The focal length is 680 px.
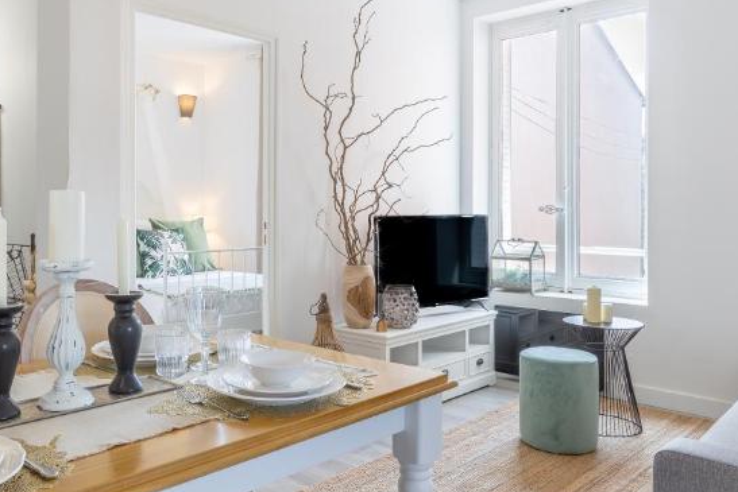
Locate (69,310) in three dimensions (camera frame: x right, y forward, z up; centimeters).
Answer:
(-57, 124, -12)

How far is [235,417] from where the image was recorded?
1.26m

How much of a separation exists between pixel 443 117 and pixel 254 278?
5.56 ft

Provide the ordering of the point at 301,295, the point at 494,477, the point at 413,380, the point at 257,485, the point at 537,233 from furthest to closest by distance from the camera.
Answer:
the point at 537,233
the point at 301,295
the point at 494,477
the point at 413,380
the point at 257,485

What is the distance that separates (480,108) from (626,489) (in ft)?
9.12

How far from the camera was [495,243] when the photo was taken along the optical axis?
486 cm

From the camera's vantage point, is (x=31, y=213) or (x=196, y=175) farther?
(x=196, y=175)

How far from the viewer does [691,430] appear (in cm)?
371

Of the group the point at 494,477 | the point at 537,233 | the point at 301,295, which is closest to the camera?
the point at 494,477

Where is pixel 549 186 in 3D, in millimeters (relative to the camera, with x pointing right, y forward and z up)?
(1176, 4674, 404)

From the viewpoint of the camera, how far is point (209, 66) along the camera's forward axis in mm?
5516

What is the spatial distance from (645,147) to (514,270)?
112 centimetres

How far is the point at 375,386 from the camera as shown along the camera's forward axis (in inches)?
58.3

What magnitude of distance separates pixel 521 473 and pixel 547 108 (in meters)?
2.57

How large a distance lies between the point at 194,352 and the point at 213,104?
4.15m

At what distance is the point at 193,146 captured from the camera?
558 cm

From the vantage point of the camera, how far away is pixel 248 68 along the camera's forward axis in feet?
17.1

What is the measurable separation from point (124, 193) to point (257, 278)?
5.00 ft

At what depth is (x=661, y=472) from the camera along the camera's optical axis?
200 centimetres

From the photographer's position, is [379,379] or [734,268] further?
[734,268]

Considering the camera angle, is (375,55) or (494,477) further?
(375,55)

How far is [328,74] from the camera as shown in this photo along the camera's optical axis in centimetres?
392

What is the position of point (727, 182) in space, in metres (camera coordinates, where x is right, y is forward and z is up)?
(1.91, 3.90, 0.35)
